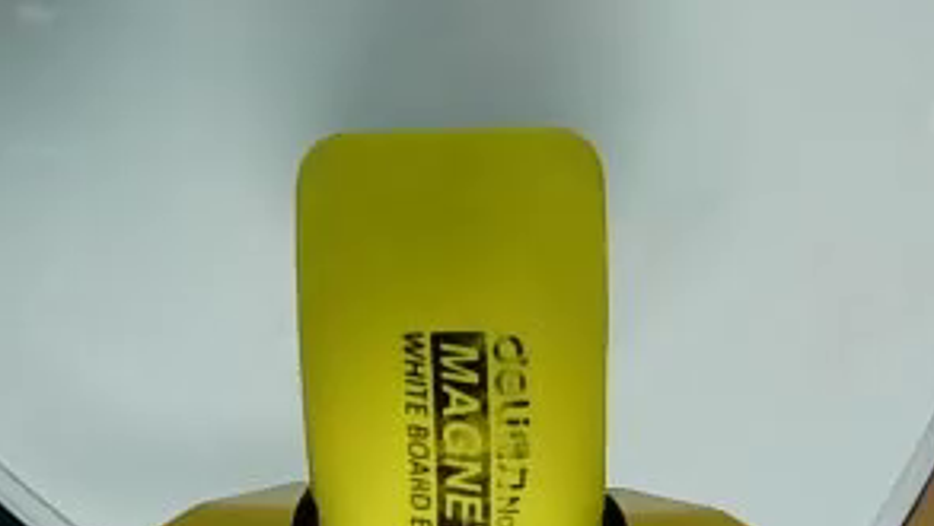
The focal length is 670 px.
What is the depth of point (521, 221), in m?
0.095
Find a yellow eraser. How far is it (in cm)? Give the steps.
Location: (447, 247)
Edges: (307, 430), (604, 430)
Size in the image = 604 - 307 = 297 px
Physical size ≈ 4.3 cm
Depth = focal length × physical size / size in the image = 670 × 4.3 / 297 = 9.7 cm
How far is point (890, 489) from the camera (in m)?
0.231
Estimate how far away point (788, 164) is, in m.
0.235
